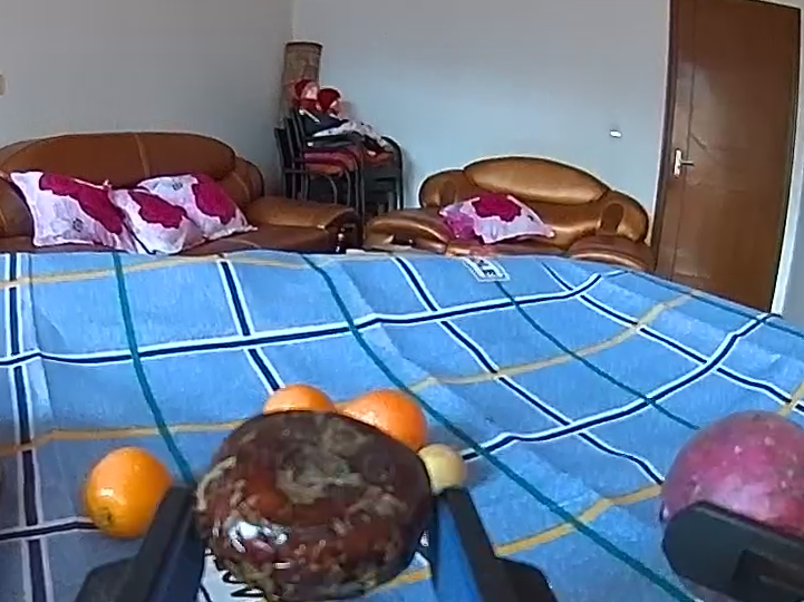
### At a 20mm opening, is the dark mottled brown fruit at pixel [312, 510] too wide for the gripper fingers?
(A) Yes
(B) No
(A) Yes

### to bring the blue checked cloth at pixel [558, 353] to the dark mottled brown fruit at pixel [312, 510], closer to camera or farther from camera?
(A) farther
(B) closer
(B) closer

### Taking the blue checked cloth at pixel [558, 353] as the fixed target, in which direction, right or left, must the dark mottled brown fruit at pixel [312, 510] travel within the frame?
(A) right
(B) left
(A) right

### If the robot picked up the blue checked cloth at pixel [558, 353] and carried it over to the dark mottled brown fruit at pixel [312, 510], would it move up or down in the image?
(A) down
(B) up
(A) down

